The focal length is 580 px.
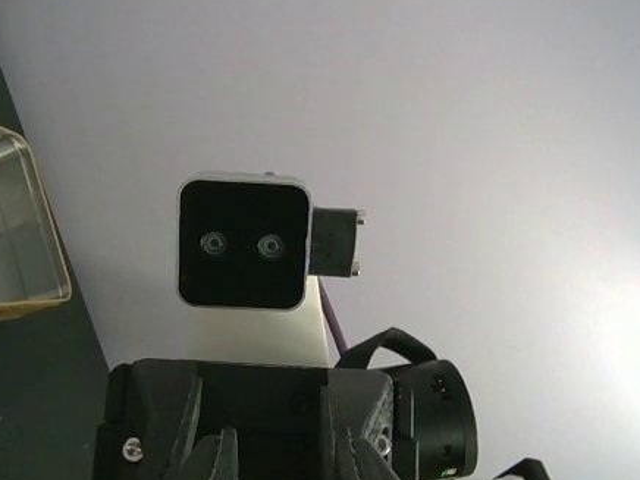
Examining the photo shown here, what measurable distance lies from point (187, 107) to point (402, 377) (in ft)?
1.96

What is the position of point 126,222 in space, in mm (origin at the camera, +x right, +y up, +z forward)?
(-264, 24, 774)

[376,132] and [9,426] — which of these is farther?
[376,132]

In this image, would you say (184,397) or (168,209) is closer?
(184,397)

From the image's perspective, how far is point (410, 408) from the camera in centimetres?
19.3

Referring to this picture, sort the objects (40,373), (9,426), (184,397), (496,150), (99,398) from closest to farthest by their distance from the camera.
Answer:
(184,397) → (9,426) → (40,373) → (99,398) → (496,150)

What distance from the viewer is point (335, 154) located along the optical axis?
30.06 inches

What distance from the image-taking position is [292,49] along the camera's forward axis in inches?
29.98

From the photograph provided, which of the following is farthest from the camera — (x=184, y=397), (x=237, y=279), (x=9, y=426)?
(x=9, y=426)

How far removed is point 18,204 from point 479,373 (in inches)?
23.53

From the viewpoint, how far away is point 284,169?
2.516ft

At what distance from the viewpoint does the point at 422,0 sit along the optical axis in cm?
75.5

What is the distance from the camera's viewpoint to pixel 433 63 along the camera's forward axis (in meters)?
0.76

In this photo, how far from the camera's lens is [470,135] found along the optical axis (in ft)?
2.49

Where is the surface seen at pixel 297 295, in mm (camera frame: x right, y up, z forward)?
(-7, -18, 185)

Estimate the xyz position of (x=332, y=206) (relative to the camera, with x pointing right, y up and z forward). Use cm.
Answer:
(1.6, 4.4, 76.6)

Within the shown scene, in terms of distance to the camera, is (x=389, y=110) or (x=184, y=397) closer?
(x=184, y=397)

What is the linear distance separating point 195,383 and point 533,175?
2.262ft

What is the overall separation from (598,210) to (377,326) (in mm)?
317

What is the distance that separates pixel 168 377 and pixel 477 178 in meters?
0.66

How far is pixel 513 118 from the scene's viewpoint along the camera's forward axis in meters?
0.76

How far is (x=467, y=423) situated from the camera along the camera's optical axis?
0.838ft
